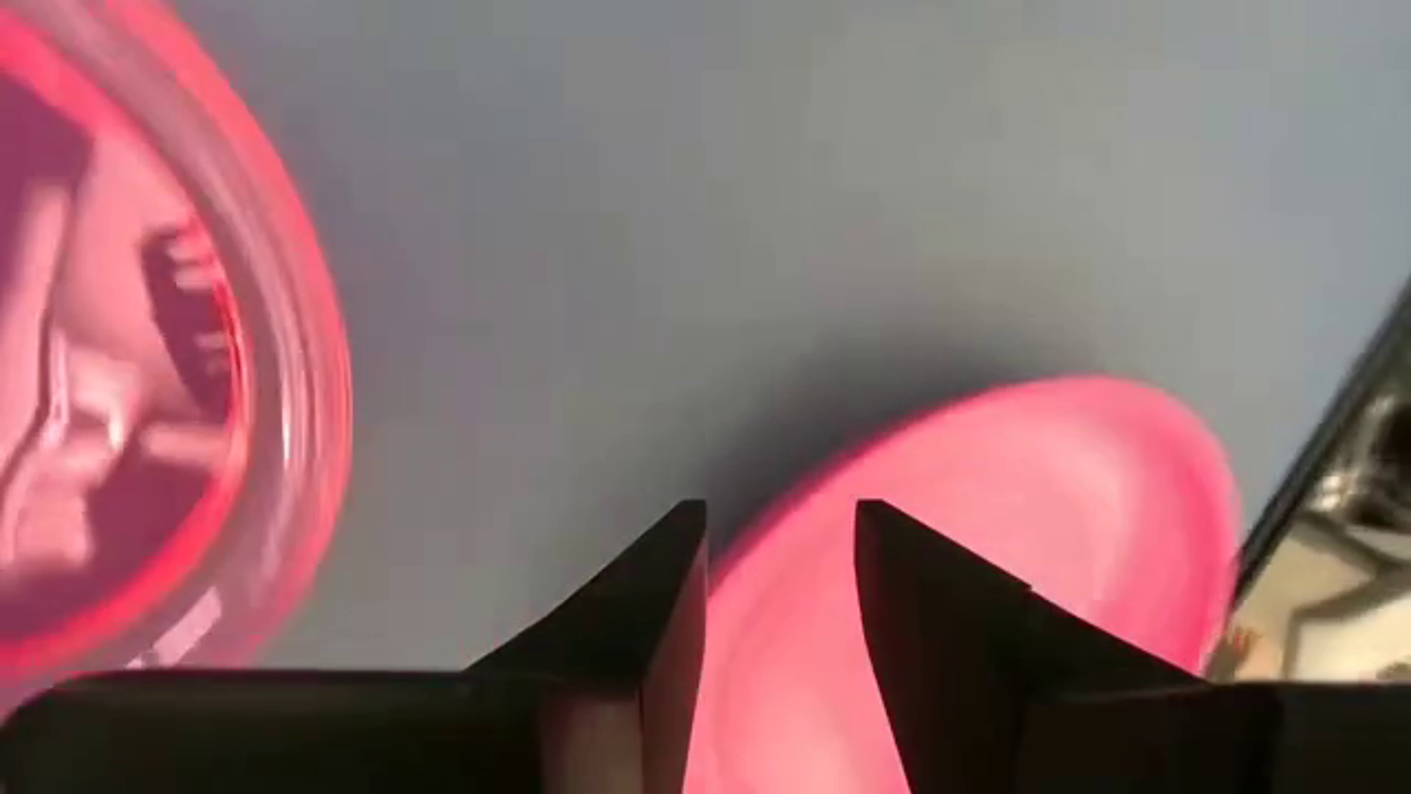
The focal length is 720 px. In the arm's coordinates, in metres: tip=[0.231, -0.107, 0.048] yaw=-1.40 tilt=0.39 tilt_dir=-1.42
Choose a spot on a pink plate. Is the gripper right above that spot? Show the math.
Pink plate: pixel (1065, 473)
Going straight down, the gripper lands at: (657, 405)
Offset right in the image ≈ 0.119 m
Offset up in the image ≈ -0.034 m
Image right, in the arm's axes = (cos(yaw), sin(yaw)) = (cos(-1.40), sin(-1.40)) = (0.170, -0.985)
Image up, in the arm's axes = (-sin(yaw), cos(yaw)) = (0.985, 0.170)
Move = offset right * image right + offset up * image up = 0.119 * (0.170, -0.985) + (-0.034) * (0.985, 0.170) = (-0.013, -0.123) m
Target = tip + move = (0.231, -0.107) + (-0.013, -0.123) = (0.218, -0.230) m
Distance to move = sqrt((-0.013)^2 + (-0.123)^2) = 0.124 m
Lined up (within 0.02 m)? 0.124 >= 0.02, so no
